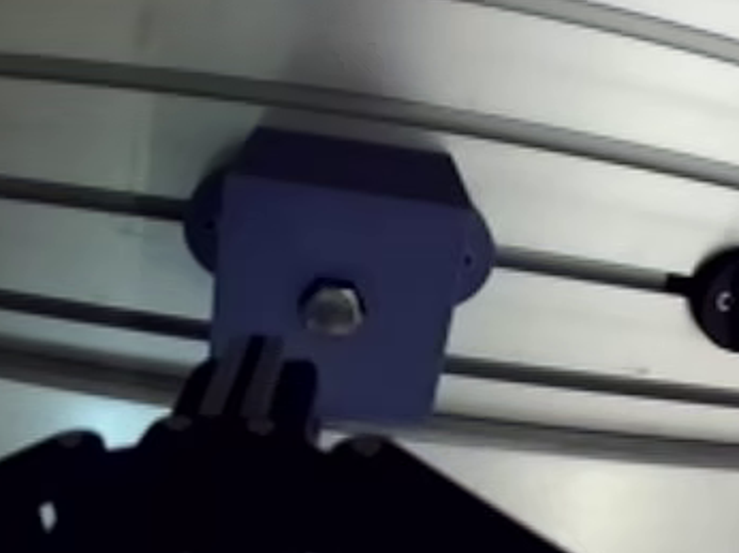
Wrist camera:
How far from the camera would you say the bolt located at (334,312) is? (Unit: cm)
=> Approx. 25 centimeters
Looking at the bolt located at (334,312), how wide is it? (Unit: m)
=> Approx. 0.02 meters
